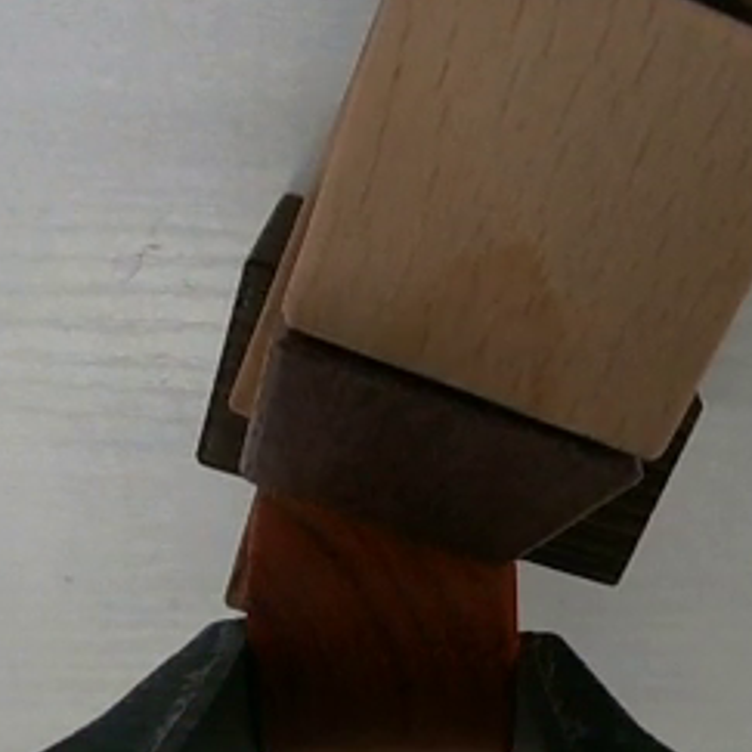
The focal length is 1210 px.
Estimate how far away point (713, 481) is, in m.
0.190
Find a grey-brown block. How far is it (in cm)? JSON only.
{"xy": [360, 437], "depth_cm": 10.1}
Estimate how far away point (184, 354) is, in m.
0.184
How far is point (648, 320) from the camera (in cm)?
8.4
